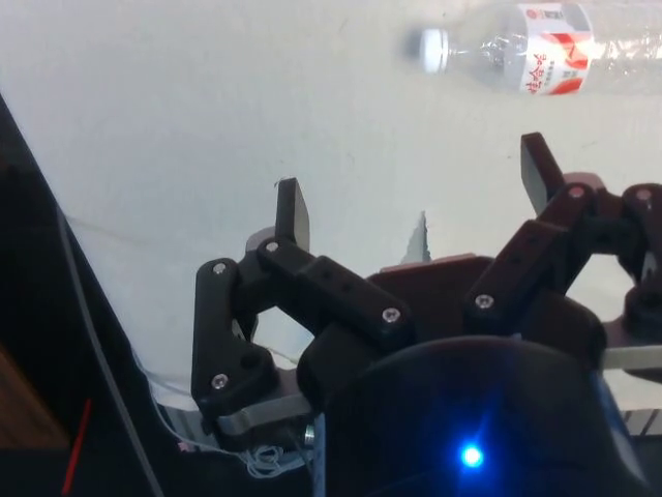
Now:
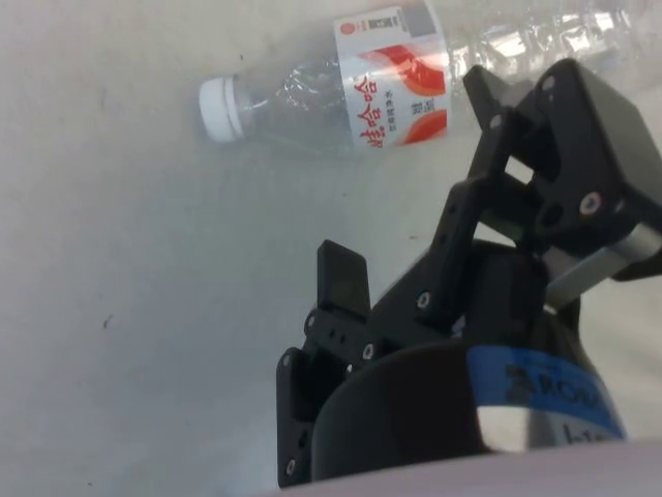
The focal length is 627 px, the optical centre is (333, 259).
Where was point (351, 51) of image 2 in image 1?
[536, 31]
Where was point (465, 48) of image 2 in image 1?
[604, 43]
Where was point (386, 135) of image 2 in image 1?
[540, 87]
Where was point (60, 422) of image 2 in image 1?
[210, 252]
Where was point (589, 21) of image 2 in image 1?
out of view
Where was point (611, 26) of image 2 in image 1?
out of view
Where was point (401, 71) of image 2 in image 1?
[563, 50]
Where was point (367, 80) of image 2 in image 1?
[542, 51]
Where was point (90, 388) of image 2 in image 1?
[244, 229]
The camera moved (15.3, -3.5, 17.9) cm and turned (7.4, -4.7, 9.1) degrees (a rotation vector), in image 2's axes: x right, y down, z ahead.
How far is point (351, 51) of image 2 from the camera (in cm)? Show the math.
Same point in image 1: (536, 31)
Lens distortion: small
Corrected for the turn = (536, 31) rotated by (-7.4, 4.7, -9.1) degrees = (552, 81)
Disparity in x = 552 - 351 = 201 px
Pixels from centre = 552 - 333 = 219 px
Depth = (focal length * move right - pixels from centre * move ahead) / disparity = (627 * 15.3 - 219 * 17.9) / 201 = (9593.1 - 3920.1) / 201 = 5673 / 201 = 28.2 cm
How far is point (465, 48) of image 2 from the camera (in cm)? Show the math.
Same point in image 1: (604, 43)
Lens distortion: small
Corrected for the turn = (604, 43) rotated by (-7.4, 4.7, -9.1) degrees = (623, 80)
Disparity in x = 623 - 465 = 158 px
Pixels from centre = 623 - 333 = 290 px
Depth = (focal length * move right - pixels from centre * move ahead) / disparity = (627 * 15.3 - 290 * 17.9) / 158 = (9593.1 - 5191) / 158 = 4402.1 / 158 = 27.9 cm
